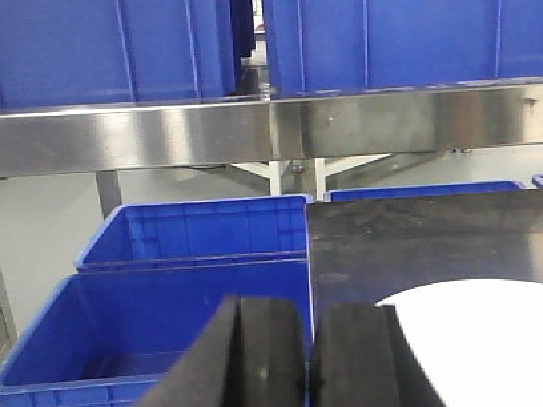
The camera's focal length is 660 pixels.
I want to know how far the spot at 185,11 is from the camera. [centimetres]
Looking through the camera, the spot at 185,11 is about 64.7 cm away.
I want to know how far the spot at 418,274 is from the camera. [centimetres]
Looking through the camera, the spot at 418,274 is about 49.0 cm away.
I want to know how far the spot at 93,77 is from the camera. [centimetres]
Looking through the camera, the spot at 93,77 is about 67.0 cm away.
I want to know how far the spot at 378,233 is from the camera. [centimetres]
Looking through the camera, the spot at 378,233 is about 56.6 cm away.
I want to know how far the spot at 201,327 is from the camera. [centimetres]
Looking through the camera, the spot at 201,327 is about 113.8 cm away.
I want to know how far the spot at 469,395 is from the camera. [centimetres]
Looking through the camera, the spot at 469,395 is about 34.8 cm away.
How far are the spot at 378,233 and the spot at 185,11 from each other? [centimetres]
The spot at 378,233 and the spot at 185,11 sit about 28.8 cm from each other.
